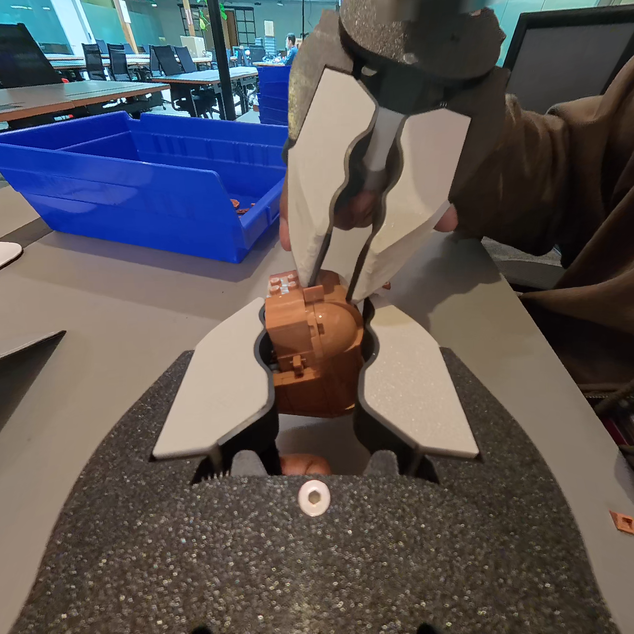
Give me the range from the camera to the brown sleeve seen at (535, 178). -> roughly 24.6 cm
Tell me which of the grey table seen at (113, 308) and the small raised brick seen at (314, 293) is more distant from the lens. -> the grey table
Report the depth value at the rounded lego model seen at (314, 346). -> roughly 10.1 cm
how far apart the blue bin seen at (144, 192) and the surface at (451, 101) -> roughly 27.2 cm
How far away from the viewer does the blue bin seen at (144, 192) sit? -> roughly 26.1 cm
